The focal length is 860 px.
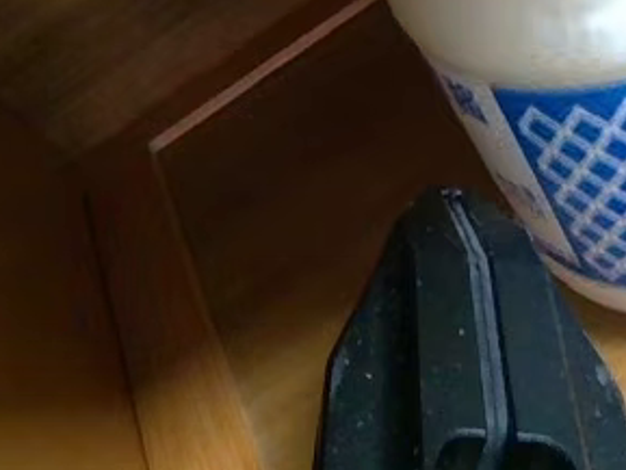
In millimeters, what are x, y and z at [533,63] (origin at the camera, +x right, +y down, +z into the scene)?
(26, -20, 97)

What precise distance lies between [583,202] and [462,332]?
0.154 feet

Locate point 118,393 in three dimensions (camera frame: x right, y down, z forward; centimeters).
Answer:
(-4.4, 3.5, 20.3)

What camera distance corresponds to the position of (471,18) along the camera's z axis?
3.76 inches

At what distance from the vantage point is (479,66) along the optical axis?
0.101m

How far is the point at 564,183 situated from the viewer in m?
0.114

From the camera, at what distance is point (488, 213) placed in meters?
0.105

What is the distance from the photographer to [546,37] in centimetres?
9.3

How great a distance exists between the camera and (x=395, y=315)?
8.3cm

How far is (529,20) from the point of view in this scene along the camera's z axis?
0.302 ft

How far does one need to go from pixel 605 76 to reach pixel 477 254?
0.088 ft

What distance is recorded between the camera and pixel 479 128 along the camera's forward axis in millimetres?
120

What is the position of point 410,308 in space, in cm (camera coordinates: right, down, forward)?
(0.9, 0.7, 8.1)

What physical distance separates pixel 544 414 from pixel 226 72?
216mm

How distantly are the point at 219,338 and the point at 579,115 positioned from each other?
0.117 meters

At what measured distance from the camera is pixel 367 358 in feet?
0.259
